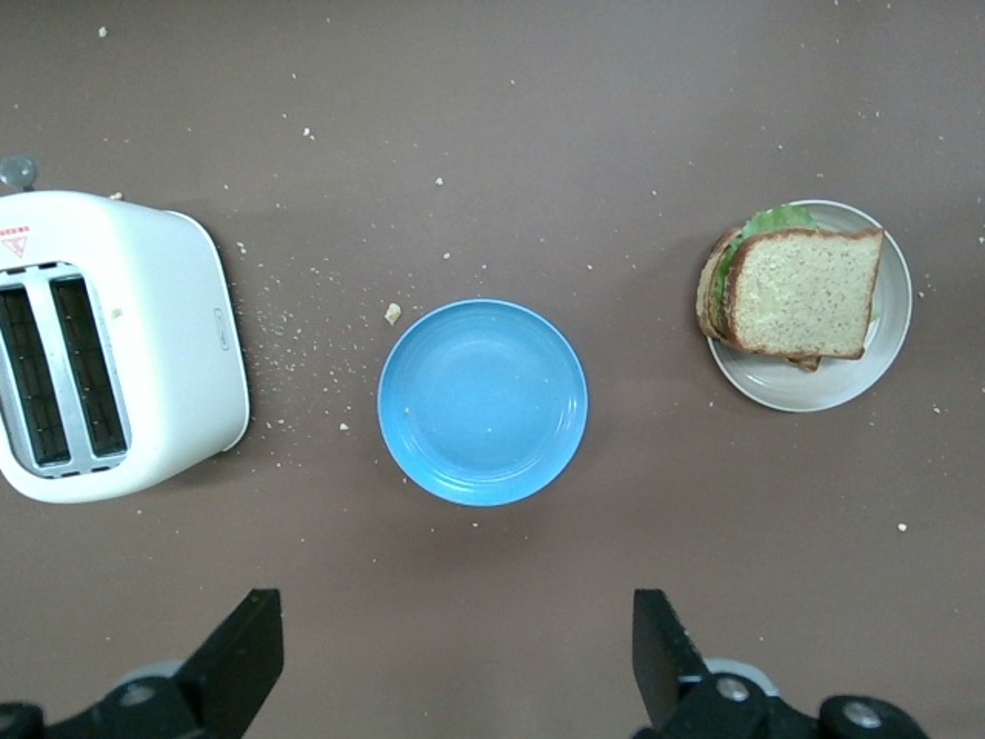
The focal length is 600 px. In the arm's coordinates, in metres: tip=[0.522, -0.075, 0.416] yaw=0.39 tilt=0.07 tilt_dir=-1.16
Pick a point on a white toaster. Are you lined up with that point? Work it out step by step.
White toaster: at (108, 347)
Spot straight below the gripper: (486, 374)
Gap right in the image ≈ -0.259 m
Gap up in the image ≈ 0.048 m
Image right, in the arm's axes = (cos(yaw), sin(yaw)) = (cos(0.39), sin(0.39)) = (0.925, 0.380)
Image up, in the arm's axes = (-sin(yaw), cos(yaw)) = (-0.380, 0.925)
Move = gap right × image right + gap up × image up = -0.259 × (0.925, 0.380) + 0.048 × (-0.380, 0.925) = (-0.258, -0.054) m
Goal = tip + move = (0.522, -0.075) + (-0.258, -0.054) = (0.264, -0.129) m
Length of the move = √((-0.258)² + (-0.054)²) = 0.264 m
Lined up (within 0.02 m)? 0.264 ≥ 0.02, so no
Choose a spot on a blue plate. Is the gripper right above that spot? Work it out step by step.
Blue plate: at (482, 401)
Spot straight below the gripper: (486, 374)
Gap right in the image ≈ -0.004 m
Gap up in the image ≈ -0.026 m
Image right, in the arm's axes = (cos(yaw), sin(yaw)) = (cos(0.39), sin(0.39)) = (0.925, 0.380)
Image up, in the arm's axes = (-sin(yaw), cos(yaw)) = (-0.380, 0.925)
Move = gap right × image right + gap up × image up = -0.004 × (0.925, 0.380) + (-0.026) × (-0.380, 0.925) = (0.006, -0.026) m
Goal = tip + move = (0.522, -0.075) + (0.006, -0.026) = (0.528, -0.101) m
Length of the move = √(0.006² + (-0.026)²) = 0.027 m
Lined up (within 0.02 m)? 0.027 ≥ 0.02, so no
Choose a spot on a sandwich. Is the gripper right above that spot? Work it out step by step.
Sandwich: at (804, 290)
Spot straight below the gripper: (486, 374)
Gap right in the image ≈ 0.269 m
Gap up in the image ≈ 0.076 m
Image right, in the arm's axes = (cos(yaw), sin(yaw)) = (cos(0.39), sin(0.39)) = (0.925, 0.380)
Image up, in the arm's axes = (-sin(yaw), cos(yaw)) = (-0.380, 0.925)
Move = gap right × image right + gap up × image up = 0.269 × (0.925, 0.380) + 0.076 × (-0.380, 0.925) = (0.220, 0.173) m
Goal = tip + move = (0.522, -0.075) + (0.220, 0.173) = (0.742, 0.098) m
Length of the move = √(0.220² + 0.173²) = 0.280 m
Lined up (within 0.02 m)? 0.280 ≥ 0.02, so no
